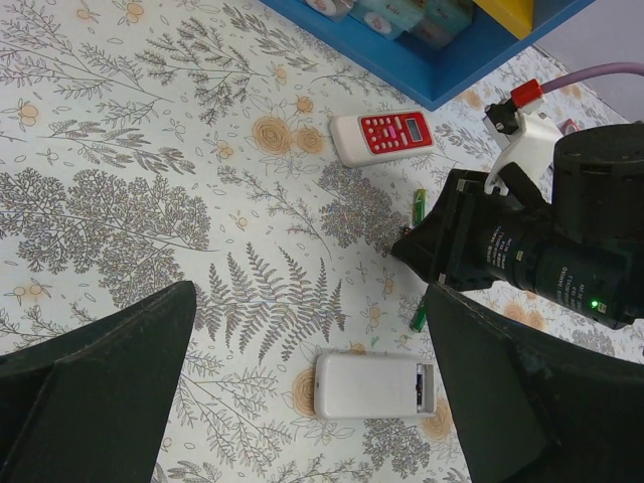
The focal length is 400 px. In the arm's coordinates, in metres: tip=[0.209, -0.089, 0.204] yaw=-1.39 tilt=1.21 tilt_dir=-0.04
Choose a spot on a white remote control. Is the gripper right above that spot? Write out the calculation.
White remote control: at (367, 140)
Going straight down, the gripper lands at: (192, 324)
Error right in the image ≈ 0.156 m
Error up in the image ≈ 0.192 m
Image right, in the arm's axes = (cos(yaw), sin(yaw)) = (cos(-1.39), sin(-1.39)) = (0.180, -0.984)
Image up, in the arm's axes = (-sin(yaw), cos(yaw)) = (0.984, 0.180)
Move = error right * image right + error up * image up = 0.156 * (0.180, -0.984) + 0.192 * (0.984, 0.180) = (0.217, -0.119) m
New position = tip + move = (0.209, -0.089) + (0.217, -0.119) = (0.426, -0.208) m
Distance to move = sqrt(0.217^2 + (-0.119)^2) = 0.247 m
Lined up (within 0.02 m)? 0.247 >= 0.02, so no
